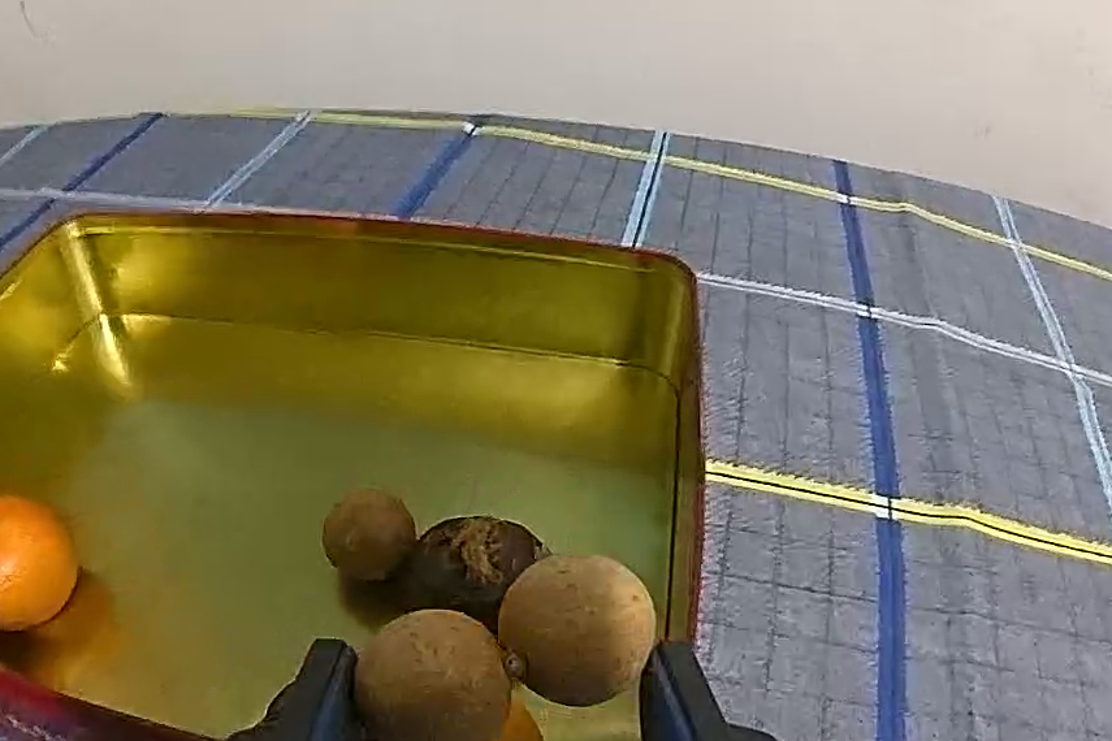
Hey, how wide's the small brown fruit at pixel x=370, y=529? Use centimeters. That'd be about 2.3 centimeters.
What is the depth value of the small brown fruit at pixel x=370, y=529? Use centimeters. 20.3 centimeters, roughly.
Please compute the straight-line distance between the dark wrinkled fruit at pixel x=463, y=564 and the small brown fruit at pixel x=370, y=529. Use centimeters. Approximately 2.8 centimeters.
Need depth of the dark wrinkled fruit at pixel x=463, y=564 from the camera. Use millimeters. That's 190 millimeters.
